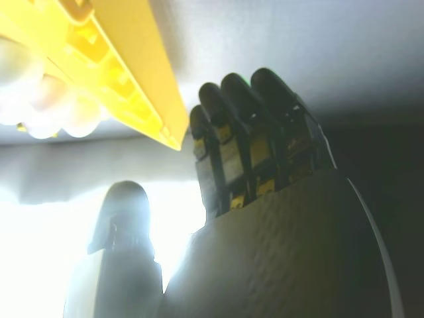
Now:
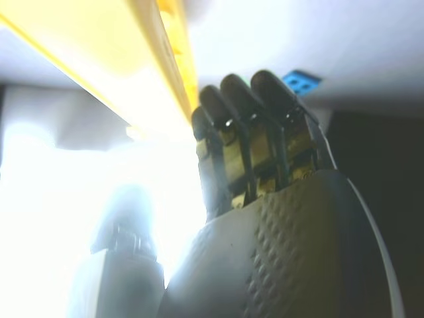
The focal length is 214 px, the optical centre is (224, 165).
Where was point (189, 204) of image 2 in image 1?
[156, 242]
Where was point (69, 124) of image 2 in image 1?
[30, 179]
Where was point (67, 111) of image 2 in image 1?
[28, 166]
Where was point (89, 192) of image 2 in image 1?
[54, 244]
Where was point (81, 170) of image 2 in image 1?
[45, 223]
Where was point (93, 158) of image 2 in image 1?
[56, 208]
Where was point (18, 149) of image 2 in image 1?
out of view
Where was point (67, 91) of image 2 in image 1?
[27, 147]
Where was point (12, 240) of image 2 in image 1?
out of view
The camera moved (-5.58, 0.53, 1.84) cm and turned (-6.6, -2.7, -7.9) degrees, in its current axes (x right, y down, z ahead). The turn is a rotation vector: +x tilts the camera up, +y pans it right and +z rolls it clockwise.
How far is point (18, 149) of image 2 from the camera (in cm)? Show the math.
Match in image 1: out of view, so can't triangulate
Estimated depth ≈ 39.2 cm
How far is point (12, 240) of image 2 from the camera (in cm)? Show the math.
Match in image 1: out of view, so can't triangulate
Estimated depth ≈ 38.9 cm
